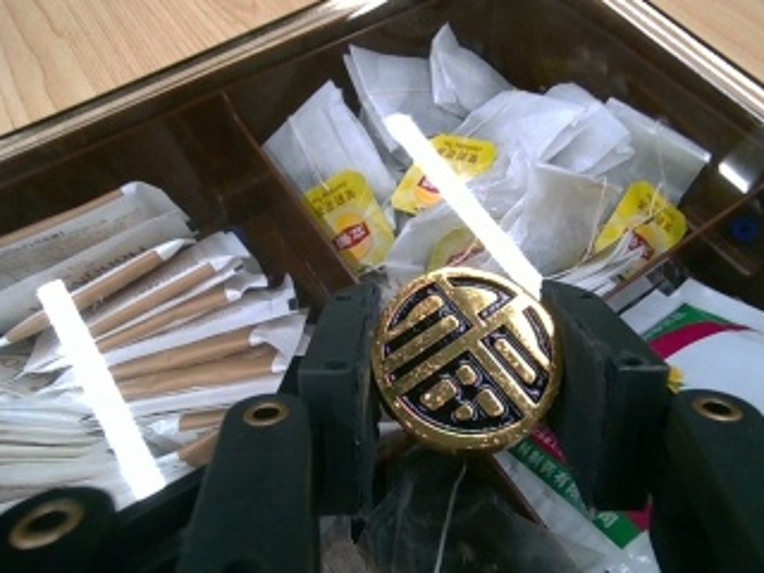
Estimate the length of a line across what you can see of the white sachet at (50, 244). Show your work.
True size: about 1.2 cm
Edge pixels: (41, 222), (57, 262)
Apparent size = sqrt((57 - 41)^2 + (262 - 222)^2) = 43 px
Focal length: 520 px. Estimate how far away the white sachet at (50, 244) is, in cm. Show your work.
Depth = focal length * true size / apparent size = 520 * 1.2 / 43 = 14.5 cm
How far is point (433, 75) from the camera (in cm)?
19.2
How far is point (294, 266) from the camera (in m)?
0.19
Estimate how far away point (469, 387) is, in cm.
8.5
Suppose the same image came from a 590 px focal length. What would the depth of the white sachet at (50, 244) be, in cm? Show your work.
Depth = focal length * true size / apparent size = 590 * 1.2 / 43 = 16.5 cm
